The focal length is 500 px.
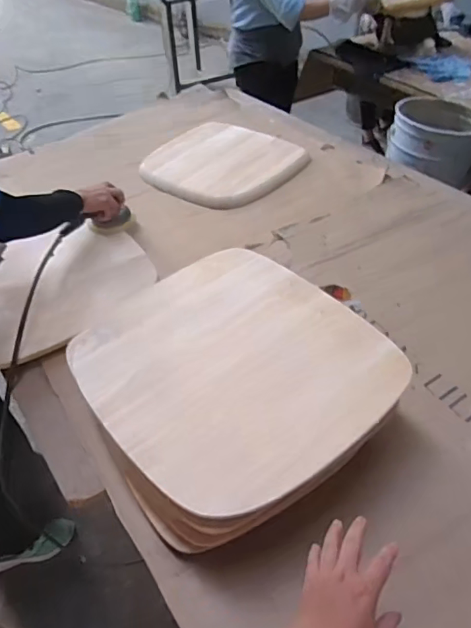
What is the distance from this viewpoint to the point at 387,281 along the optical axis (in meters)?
1.09

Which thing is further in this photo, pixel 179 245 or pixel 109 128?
pixel 109 128

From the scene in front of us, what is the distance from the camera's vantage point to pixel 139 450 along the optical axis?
657 mm

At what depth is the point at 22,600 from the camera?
139.0cm

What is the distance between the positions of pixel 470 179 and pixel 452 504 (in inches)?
81.90

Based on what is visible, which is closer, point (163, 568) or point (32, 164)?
point (163, 568)

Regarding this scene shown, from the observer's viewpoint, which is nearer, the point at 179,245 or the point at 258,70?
the point at 179,245

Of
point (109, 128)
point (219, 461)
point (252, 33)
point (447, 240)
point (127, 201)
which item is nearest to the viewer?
point (219, 461)

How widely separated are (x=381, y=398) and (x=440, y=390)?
227mm

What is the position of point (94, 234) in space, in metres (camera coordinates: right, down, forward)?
(-0.341, -0.192, 1.207)

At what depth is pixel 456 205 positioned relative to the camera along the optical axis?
1.27m

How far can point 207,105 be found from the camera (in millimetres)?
1827

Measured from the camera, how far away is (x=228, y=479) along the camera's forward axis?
2.092 ft

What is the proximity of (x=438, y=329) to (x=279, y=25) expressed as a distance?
158.4cm

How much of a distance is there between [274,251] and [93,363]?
0.55m

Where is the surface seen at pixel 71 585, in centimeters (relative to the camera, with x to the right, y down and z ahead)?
(-45.9, 75.9, 139.5)

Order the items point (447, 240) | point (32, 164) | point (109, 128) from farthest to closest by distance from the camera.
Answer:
point (109, 128) > point (32, 164) > point (447, 240)

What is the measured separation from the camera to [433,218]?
1260 millimetres

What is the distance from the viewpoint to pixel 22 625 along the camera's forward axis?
1.32 metres

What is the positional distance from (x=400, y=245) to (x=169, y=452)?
0.80 metres

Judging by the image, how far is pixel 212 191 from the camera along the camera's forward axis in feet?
4.46

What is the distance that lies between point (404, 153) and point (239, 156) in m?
0.56

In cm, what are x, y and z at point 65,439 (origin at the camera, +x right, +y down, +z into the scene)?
(-28.2, 20.9, 82.8)
